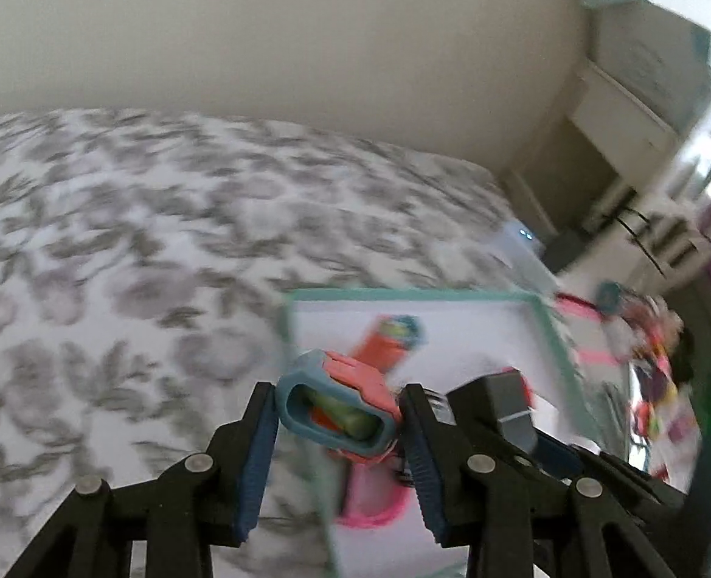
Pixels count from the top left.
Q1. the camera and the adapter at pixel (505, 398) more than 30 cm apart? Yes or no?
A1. no

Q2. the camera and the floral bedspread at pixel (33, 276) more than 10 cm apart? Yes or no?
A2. yes

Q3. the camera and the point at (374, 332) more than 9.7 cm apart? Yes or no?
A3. yes

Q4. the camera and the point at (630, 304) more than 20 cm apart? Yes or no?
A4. yes

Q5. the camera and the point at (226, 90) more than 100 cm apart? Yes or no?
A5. no

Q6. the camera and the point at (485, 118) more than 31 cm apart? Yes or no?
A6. yes

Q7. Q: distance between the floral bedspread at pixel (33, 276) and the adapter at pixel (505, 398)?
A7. roughly 35.0 cm

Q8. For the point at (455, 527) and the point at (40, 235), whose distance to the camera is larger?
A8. the point at (40, 235)

